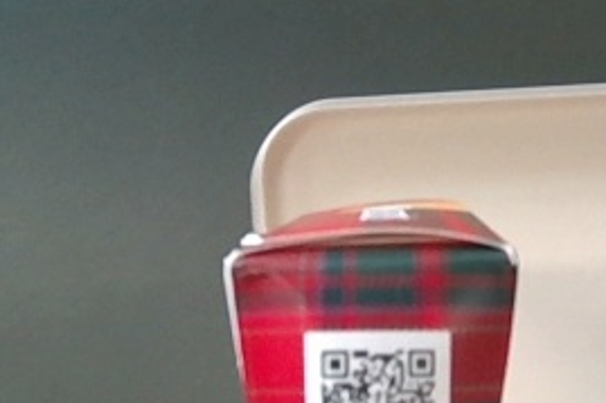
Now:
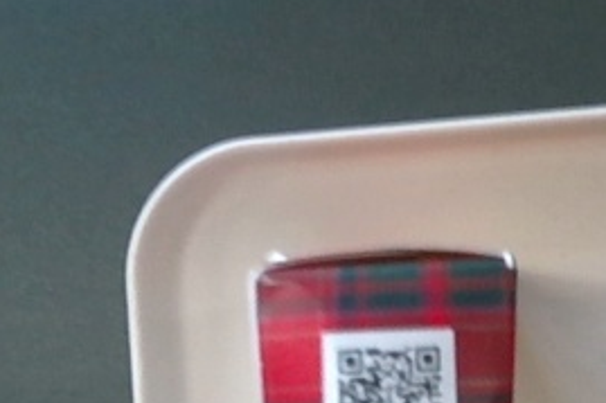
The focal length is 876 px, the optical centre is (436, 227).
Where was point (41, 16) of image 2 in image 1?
[184, 18]
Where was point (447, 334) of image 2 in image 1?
moved
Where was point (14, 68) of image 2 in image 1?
[166, 51]
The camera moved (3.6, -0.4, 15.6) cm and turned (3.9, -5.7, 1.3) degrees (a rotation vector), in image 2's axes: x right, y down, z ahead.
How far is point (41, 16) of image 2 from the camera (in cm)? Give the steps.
Same point in image 1: (184, 18)
Lens distortion: small
With the camera's turn undone = (184, 18) rotated by (-3.9, 5.7, -1.3) degrees = (275, 89)
Parallax in x = 275 - 41 = 234 px
Pixels from centre = 275 - 436 = -161 px
Depth = (focal length * move right - pixels from centre * move ahead) / parallax = (876 * 3.6 - (-161) * 15.6) / 234 = (3153.6 - (-2511.6)) / 234 = 5665.2 / 234 = 24.2 cm
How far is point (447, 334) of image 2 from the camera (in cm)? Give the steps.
Same point in image 1: it moved, so can't triangulate
Depth by eye ~ 13.4 cm
